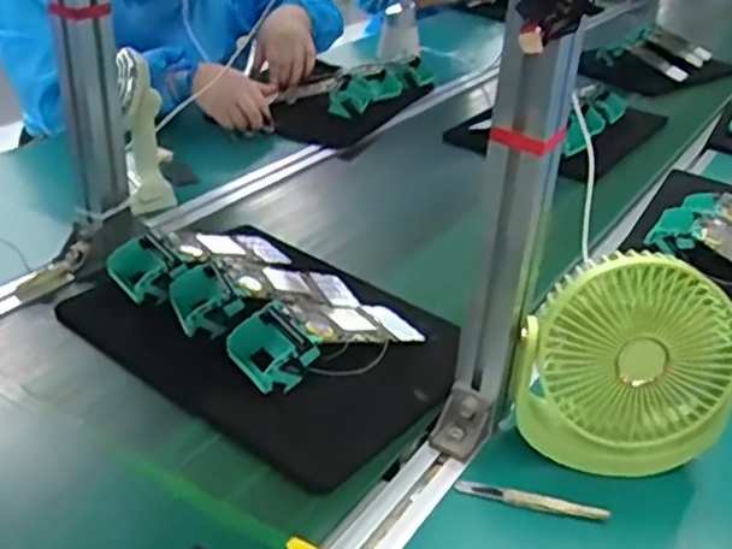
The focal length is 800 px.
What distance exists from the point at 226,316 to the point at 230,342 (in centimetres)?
2.4

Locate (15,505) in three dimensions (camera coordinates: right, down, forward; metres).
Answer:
(-0.276, 0.181, 0.639)

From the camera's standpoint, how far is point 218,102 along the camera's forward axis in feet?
3.89

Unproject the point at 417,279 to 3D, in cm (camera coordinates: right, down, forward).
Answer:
(7.5, 0.8, 117.3)

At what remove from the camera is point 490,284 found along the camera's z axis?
60.2cm

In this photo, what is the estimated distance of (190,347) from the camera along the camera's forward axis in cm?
71.4

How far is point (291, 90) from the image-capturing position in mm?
1318

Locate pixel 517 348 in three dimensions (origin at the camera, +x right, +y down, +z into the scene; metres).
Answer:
(0.117, 0.057, 0.614)

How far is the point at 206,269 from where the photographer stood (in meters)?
0.77

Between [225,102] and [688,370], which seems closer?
[688,370]

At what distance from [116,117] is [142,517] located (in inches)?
15.45

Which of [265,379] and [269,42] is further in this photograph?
[269,42]

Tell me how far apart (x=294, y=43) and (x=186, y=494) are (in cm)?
87.6

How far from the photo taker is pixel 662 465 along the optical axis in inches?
24.61

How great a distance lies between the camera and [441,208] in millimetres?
1307

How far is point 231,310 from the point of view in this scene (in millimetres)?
720

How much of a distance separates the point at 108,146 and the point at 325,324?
29.9 centimetres

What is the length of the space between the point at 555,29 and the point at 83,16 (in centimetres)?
45.9

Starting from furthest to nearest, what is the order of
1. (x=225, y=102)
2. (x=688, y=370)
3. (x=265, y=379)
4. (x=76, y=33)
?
(x=225, y=102)
(x=76, y=33)
(x=265, y=379)
(x=688, y=370)

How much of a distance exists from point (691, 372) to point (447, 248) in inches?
20.82

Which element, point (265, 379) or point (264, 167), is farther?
point (264, 167)

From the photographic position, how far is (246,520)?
55.0 centimetres

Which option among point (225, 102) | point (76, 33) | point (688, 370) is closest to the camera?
point (688, 370)
